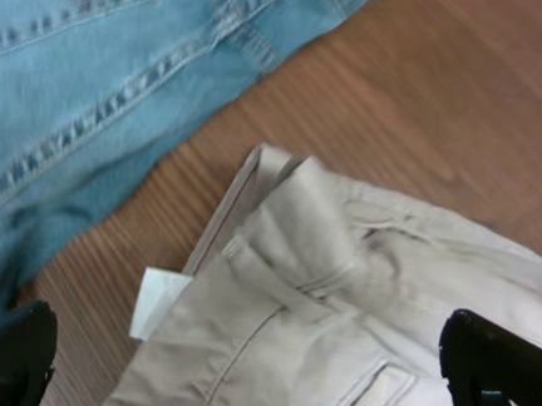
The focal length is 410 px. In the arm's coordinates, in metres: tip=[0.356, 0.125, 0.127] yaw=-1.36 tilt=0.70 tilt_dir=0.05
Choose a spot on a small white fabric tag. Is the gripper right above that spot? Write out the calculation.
Small white fabric tag: at (163, 286)
Spot straight below the gripper: (216, 299)
Error right in the picture ≈ -0.028 m
Error up in the picture ≈ 0.007 m
Picture right, in the arm's axes = (cos(yaw), sin(yaw)) = (cos(-1.36), sin(-1.36)) = (0.209, -0.978)
Picture up, in the arm's axes = (-sin(yaw), cos(yaw)) = (0.978, 0.209)
Move = error right × picture right + error up × picture up = -0.028 × (0.209, -0.978) + 0.007 × (0.978, 0.209) = (0.001, 0.029) m
Goal = tip + move = (0.356, 0.125) + (0.001, 0.029) = (0.357, 0.154) m
Length of the move = √(0.001² + 0.029²) = 0.029 m
Lined up (within 0.02 m)? 0.029 ≥ 0.02, so no
